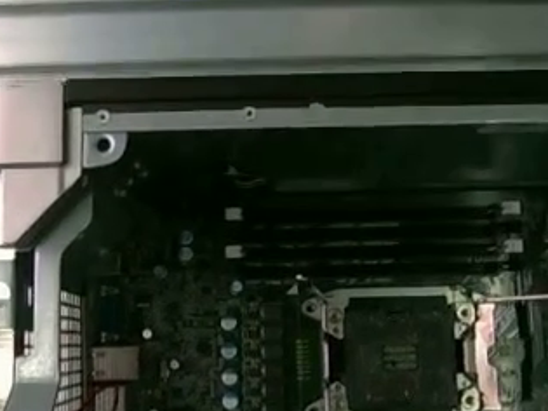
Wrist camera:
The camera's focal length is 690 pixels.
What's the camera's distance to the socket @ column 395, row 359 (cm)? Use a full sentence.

The z-distance from the camera to the socket @ column 395, row 359 is 36.9 cm.

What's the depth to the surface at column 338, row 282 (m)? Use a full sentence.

Seen from the camera, the surface at column 338, row 282 lies at a depth of 0.377 m.

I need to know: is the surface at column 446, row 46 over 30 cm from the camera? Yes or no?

Yes.

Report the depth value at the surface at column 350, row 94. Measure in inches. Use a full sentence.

Along the camera's viewing axis, the surface at column 350, row 94 is 9.5 in out.

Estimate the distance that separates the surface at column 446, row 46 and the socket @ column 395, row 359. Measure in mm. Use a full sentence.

A straight line from the surface at column 446, row 46 to the socket @ column 395, row 359 would be 193 mm long.

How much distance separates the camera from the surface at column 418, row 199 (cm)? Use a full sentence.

From where the picture was taken, the surface at column 418, row 199 is about 38.7 cm away.

